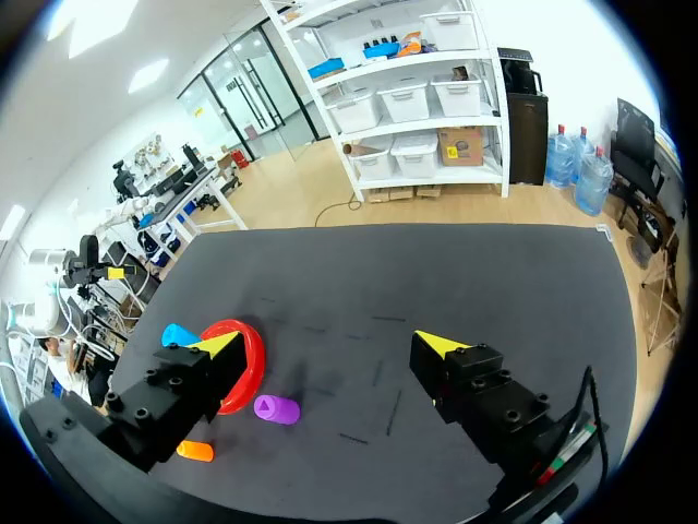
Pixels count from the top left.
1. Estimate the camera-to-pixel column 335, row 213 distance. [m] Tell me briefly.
Roughly 1.75 m.
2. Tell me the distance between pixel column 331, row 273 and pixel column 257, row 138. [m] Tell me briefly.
My estimate is 4.34 m.
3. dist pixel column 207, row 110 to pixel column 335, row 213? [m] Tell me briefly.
That's roughly 4.03 m.
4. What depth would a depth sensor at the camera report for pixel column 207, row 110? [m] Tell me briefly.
Roughly 3.45 m.
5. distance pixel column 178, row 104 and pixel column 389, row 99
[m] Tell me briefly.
Around 4.81 m.
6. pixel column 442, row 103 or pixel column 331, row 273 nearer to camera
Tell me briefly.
Pixel column 331, row 273, I think.
